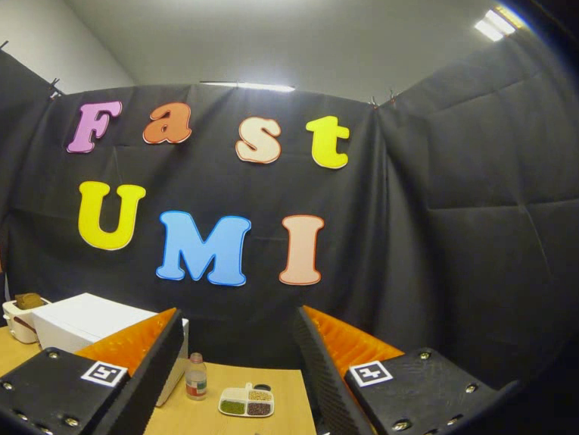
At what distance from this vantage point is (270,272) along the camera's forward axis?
837mm

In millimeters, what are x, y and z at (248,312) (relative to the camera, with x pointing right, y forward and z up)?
(-132, 797, -387)

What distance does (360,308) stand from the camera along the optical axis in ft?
2.74

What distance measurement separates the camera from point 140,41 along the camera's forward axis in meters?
1.44

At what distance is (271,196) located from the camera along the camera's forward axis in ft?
2.93

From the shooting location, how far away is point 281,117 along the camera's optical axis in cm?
99.3

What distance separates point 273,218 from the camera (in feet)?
2.88

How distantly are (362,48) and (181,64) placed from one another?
1.95 metres

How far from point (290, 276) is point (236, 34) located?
2341 mm

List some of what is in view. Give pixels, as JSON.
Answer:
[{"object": "dish", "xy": [247, 402]}]

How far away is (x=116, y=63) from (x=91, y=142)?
205.2 cm

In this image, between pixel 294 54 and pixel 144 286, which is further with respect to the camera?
pixel 294 54

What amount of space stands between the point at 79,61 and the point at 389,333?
3.04m

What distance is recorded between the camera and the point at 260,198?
34.87 inches

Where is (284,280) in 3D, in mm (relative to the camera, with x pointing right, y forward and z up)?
(-10, 838, -255)

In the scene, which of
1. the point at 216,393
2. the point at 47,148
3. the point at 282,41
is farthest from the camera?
the point at 282,41

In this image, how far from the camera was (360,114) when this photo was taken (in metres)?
1.10

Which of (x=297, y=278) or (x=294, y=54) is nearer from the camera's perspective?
(x=297, y=278)
